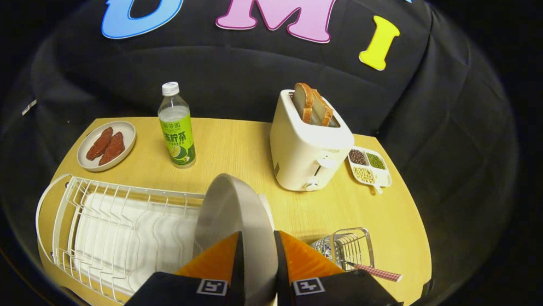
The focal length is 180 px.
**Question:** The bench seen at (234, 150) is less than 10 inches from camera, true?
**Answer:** No.

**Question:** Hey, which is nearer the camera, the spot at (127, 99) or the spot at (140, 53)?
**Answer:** spot at (140, 53)

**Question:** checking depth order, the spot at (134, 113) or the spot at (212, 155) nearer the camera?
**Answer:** spot at (212, 155)

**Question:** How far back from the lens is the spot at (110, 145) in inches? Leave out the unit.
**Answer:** 12.5

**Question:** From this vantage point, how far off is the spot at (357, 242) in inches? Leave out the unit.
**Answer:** 11.6

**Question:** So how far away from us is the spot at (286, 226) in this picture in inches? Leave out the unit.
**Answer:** 12.0

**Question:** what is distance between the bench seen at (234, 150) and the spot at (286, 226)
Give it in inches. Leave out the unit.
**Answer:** 9.3

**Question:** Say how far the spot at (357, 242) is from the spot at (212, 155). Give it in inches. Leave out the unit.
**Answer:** 15.4

